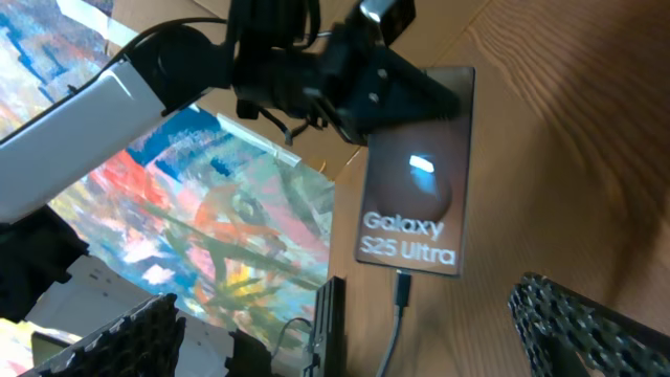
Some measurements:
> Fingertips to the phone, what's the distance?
162 mm in a straight line.
